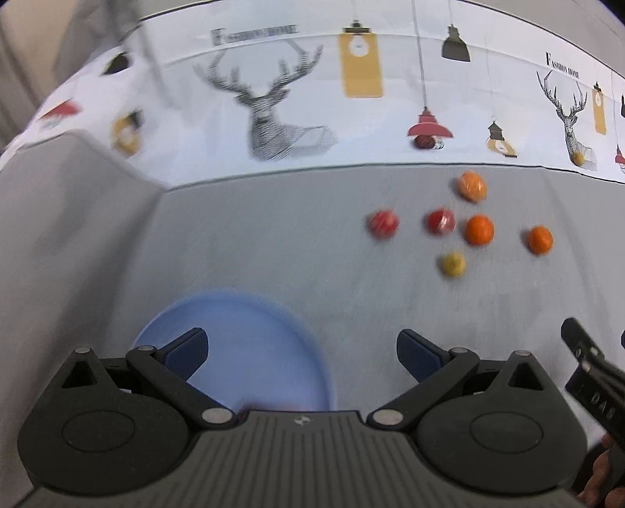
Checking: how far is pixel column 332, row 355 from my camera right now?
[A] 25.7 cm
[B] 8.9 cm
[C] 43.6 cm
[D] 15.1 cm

[A]

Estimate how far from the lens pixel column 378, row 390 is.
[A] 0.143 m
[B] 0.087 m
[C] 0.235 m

[C]

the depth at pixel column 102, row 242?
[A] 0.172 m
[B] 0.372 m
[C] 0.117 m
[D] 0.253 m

[D]

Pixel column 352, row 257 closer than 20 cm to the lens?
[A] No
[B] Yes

[A]

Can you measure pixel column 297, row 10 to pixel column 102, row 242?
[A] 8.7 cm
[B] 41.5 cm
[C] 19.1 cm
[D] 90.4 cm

[B]

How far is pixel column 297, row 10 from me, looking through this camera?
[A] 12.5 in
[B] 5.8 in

[A]

